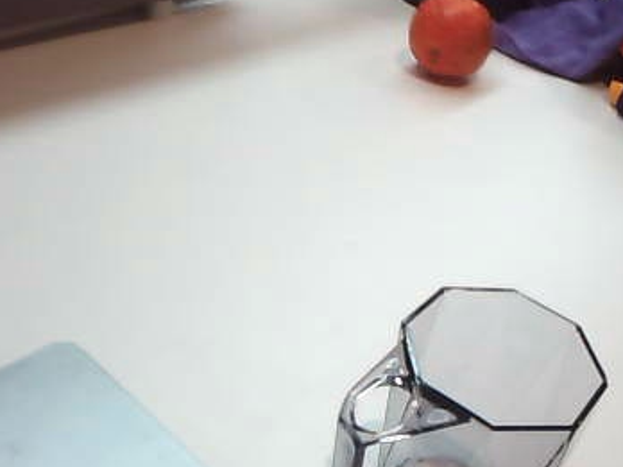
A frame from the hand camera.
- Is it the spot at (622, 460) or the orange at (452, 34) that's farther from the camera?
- the orange at (452, 34)
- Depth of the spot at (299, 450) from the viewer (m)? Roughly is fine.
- 0.38 m
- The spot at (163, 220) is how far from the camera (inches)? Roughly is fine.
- 20 in
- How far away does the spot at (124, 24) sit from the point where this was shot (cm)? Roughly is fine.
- 75 cm
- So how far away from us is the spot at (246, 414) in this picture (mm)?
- 400 mm
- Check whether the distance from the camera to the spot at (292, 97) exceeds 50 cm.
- yes
